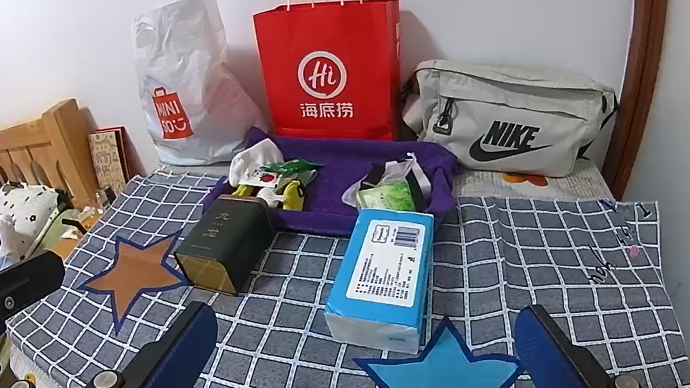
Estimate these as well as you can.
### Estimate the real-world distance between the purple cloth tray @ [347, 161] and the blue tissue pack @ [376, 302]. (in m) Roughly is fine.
0.35

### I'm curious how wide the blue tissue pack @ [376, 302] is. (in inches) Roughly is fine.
4

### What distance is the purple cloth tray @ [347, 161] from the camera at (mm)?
625

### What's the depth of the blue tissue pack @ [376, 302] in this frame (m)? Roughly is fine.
0.32

